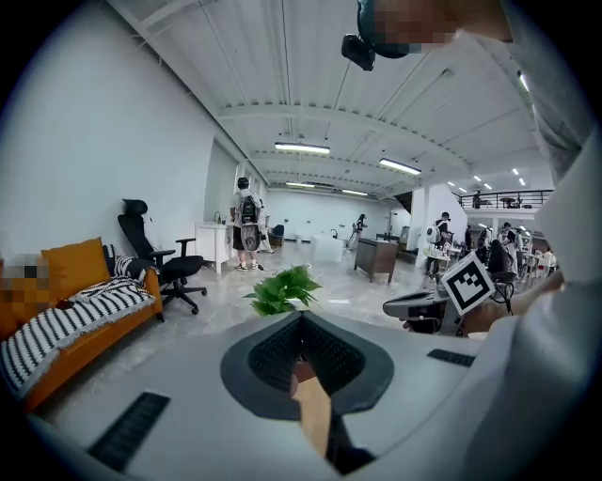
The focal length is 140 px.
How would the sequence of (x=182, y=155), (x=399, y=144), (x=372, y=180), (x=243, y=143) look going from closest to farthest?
(x=182, y=155) → (x=399, y=144) → (x=243, y=143) → (x=372, y=180)

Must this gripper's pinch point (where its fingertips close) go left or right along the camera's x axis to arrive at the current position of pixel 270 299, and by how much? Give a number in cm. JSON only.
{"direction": "left", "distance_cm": 11.7}

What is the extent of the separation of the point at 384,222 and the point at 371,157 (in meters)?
2.63

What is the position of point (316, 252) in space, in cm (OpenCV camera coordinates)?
(47.2, 25.6, 385.2)

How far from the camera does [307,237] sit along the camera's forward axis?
17.329 ft

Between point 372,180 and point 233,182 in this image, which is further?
point 372,180

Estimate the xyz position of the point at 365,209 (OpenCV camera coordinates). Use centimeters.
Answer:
(247.7, -124.0, 496.6)

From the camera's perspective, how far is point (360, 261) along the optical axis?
2839mm

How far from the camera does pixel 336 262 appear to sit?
3.69 m

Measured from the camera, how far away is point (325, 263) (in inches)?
138.82

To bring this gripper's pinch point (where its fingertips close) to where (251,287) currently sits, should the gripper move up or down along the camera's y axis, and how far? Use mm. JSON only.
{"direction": "down", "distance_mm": 570}

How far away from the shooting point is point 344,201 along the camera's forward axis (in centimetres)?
504.3

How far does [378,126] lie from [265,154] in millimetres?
3028

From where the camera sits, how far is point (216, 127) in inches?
80.80

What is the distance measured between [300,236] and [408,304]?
510.6 cm

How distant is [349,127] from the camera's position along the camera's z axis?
7.239ft

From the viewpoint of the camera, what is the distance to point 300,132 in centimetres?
250.9

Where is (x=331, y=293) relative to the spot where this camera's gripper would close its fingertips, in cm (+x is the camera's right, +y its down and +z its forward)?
(45.1, 66.8, 181.7)

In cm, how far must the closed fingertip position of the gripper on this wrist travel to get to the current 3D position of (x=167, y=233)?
219.4

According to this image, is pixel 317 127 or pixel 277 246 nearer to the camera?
pixel 317 127

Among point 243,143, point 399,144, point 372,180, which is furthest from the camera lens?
point 372,180

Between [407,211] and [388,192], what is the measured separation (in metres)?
1.18

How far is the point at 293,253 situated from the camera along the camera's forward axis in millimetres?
4317

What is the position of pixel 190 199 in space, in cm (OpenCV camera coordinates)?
(-169.4, -67.8, 185.0)

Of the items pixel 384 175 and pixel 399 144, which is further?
pixel 384 175

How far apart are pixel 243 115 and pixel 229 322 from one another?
2977 millimetres

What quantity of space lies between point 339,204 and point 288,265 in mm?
3268
